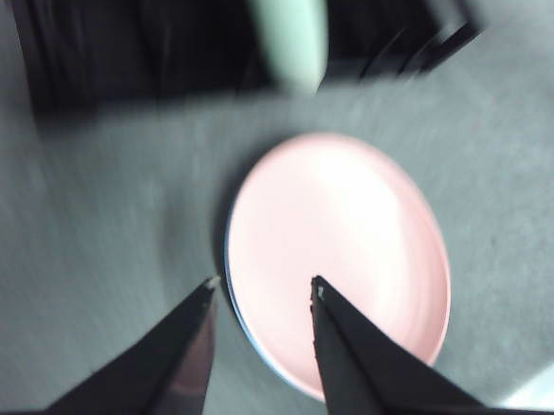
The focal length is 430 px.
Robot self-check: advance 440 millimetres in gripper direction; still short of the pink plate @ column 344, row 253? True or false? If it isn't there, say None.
false
